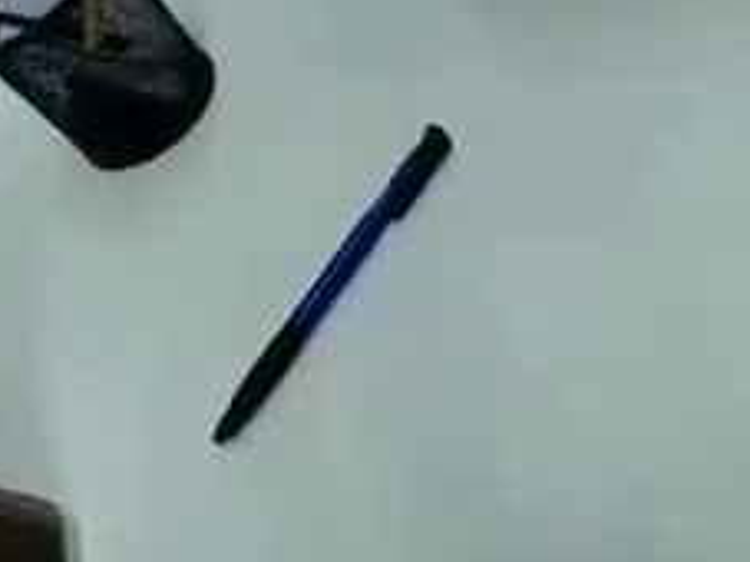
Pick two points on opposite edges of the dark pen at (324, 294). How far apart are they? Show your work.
Real size ≈ 15.0 cm
Endpoints: (215, 443), (444, 132)
Size in the image = sqrt((444 - 215)^2 + (443 - 132)^2) = 386 px
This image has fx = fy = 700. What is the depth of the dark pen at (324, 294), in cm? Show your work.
Distance = focal length * real size / size in the image = 700 * 15.0 / 386 = 27.2 cm
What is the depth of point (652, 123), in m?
0.233
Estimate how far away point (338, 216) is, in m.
0.274
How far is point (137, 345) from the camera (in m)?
0.293
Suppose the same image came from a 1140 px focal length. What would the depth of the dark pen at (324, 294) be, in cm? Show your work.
Distance = focal length * real size / size in the image = 1140 * 15.0 / 386 = 44.3 cm
